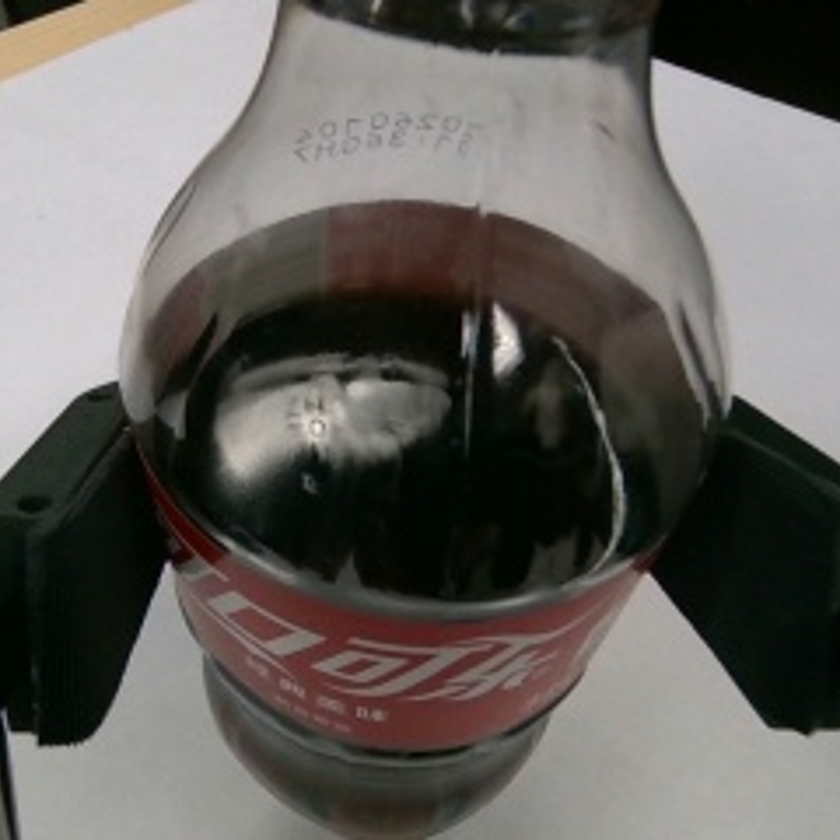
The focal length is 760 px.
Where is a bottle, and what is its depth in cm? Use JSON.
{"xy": [425, 393], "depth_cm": 7.0}
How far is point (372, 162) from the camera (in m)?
0.07
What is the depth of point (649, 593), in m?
0.22
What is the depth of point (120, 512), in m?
0.09
